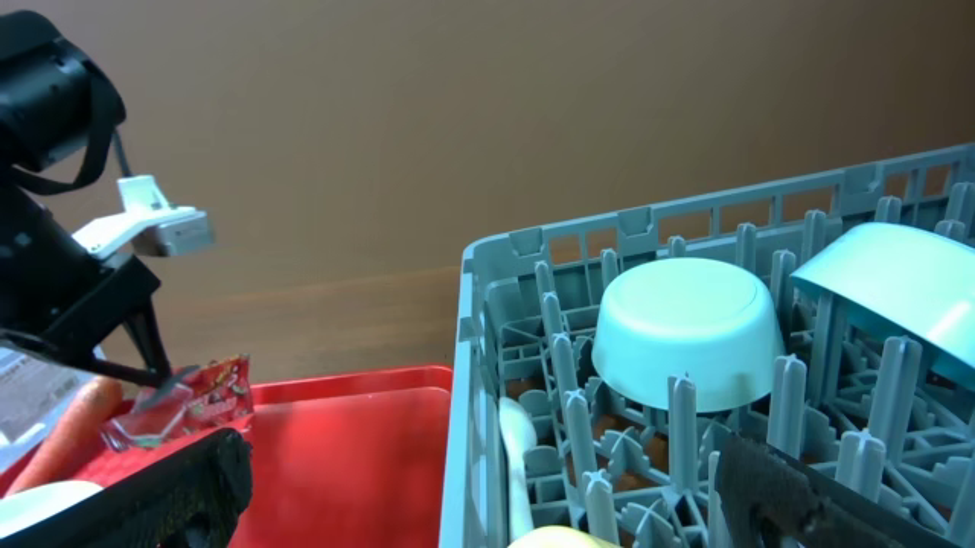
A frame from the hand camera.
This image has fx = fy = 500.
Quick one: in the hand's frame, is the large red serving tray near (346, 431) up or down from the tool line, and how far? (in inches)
It's 8.2 in down in the gripper's frame.
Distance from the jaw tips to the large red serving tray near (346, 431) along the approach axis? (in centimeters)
Roughly 23.3 cm.
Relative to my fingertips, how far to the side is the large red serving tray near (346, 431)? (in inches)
Looks like 4.3 in left.
